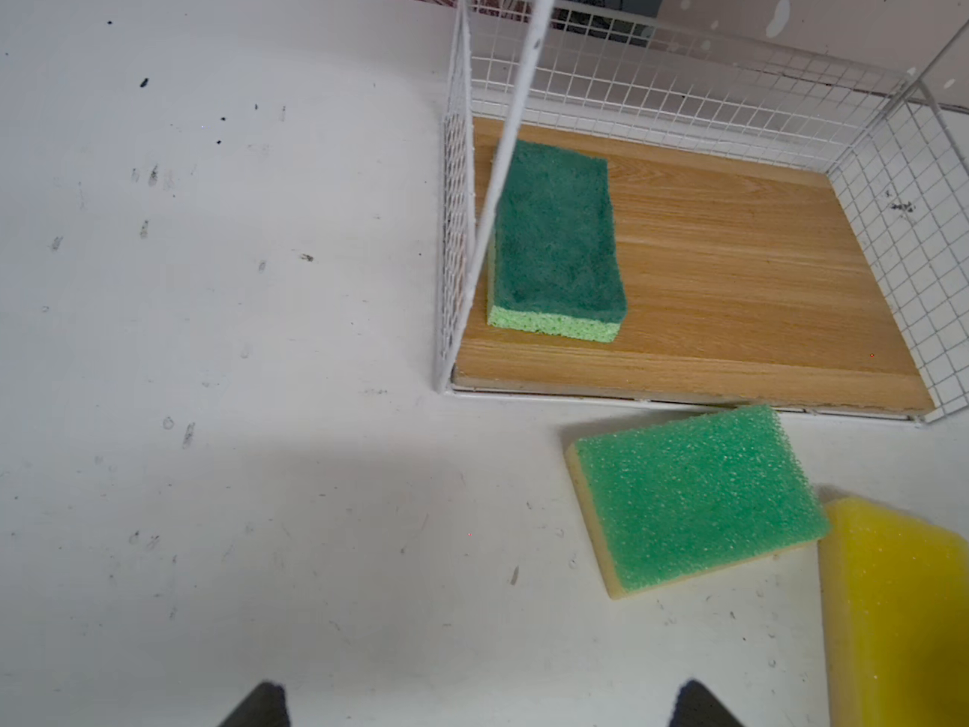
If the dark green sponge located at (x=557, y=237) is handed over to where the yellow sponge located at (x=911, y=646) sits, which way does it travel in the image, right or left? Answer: right
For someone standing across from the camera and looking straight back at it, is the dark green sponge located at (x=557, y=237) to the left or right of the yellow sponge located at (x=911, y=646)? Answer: right
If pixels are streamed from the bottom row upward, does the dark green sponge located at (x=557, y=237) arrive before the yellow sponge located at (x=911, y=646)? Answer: no
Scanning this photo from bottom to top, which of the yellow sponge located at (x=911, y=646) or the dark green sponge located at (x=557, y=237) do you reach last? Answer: the dark green sponge
